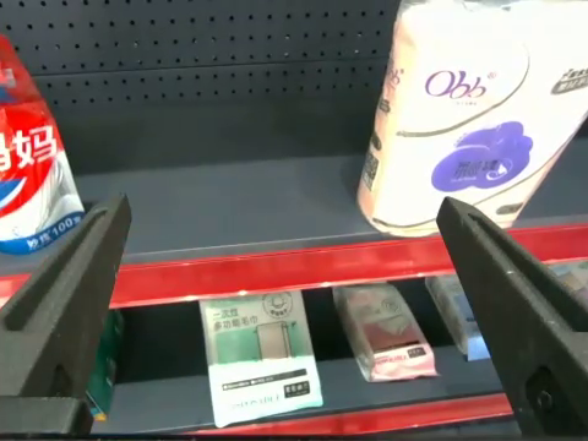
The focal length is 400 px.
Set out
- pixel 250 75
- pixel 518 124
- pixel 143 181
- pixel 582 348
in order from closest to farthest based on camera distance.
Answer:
1. pixel 582 348
2. pixel 518 124
3. pixel 143 181
4. pixel 250 75

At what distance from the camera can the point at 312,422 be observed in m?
0.626

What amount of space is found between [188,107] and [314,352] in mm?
459

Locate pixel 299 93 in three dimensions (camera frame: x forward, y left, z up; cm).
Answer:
(57.5, -0.6, 17.7)

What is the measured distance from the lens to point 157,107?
542mm

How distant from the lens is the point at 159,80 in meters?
0.526

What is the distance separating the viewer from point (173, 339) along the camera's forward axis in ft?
2.294

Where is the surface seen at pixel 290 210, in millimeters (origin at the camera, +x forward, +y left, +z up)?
(405, 4, 10)

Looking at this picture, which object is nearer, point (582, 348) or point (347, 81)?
point (582, 348)

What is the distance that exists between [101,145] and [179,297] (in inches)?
9.31

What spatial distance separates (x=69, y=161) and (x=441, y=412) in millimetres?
672

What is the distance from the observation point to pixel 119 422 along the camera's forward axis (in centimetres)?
58.2

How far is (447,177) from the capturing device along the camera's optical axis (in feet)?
1.125

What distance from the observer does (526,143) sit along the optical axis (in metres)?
0.335

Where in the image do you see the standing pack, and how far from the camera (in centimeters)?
(484, 110), 30.3 centimeters

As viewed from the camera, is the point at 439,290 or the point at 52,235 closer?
the point at 52,235

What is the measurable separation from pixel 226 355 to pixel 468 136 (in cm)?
46.6

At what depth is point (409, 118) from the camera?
0.312 meters
